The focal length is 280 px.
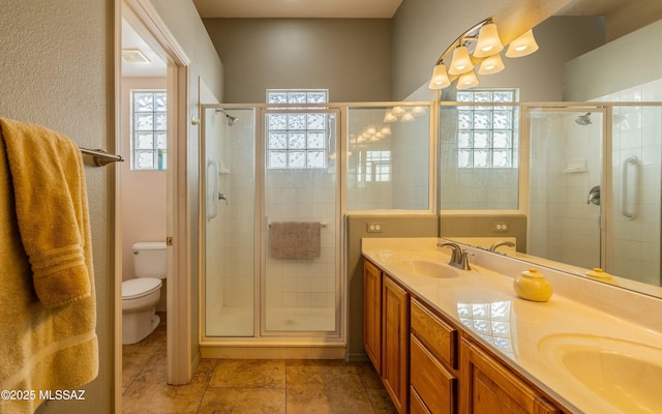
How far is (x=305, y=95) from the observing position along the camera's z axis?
2.96 metres

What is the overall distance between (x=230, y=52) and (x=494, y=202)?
9.08 ft

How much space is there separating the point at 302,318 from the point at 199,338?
779 millimetres

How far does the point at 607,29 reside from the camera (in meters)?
0.94

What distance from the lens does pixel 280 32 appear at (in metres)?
2.82

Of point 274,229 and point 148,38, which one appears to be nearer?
point 148,38

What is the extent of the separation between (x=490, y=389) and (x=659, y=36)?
113 cm

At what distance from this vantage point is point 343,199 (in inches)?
85.1

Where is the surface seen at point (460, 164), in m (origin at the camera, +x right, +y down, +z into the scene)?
(0.86, -0.28, 1.85)

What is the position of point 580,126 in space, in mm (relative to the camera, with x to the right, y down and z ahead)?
(948, -304, 1057)

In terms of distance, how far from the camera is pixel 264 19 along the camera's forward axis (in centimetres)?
281

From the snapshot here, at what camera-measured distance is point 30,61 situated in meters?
0.72

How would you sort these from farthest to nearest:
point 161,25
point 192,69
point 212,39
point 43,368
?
point 212,39 → point 192,69 → point 161,25 → point 43,368

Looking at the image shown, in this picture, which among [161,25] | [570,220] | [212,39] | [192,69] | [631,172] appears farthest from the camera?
[212,39]

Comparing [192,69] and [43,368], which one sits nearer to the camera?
[43,368]

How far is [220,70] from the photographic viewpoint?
8.83 feet

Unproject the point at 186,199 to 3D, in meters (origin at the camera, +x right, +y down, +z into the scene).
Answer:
(-0.93, -0.05, 1.79)

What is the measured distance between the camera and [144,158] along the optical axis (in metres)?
2.84

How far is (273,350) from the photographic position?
2117mm

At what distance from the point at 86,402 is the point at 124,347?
5.25 ft

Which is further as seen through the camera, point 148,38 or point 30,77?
point 148,38

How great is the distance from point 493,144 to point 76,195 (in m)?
1.84

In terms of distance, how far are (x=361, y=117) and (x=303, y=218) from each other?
932 millimetres
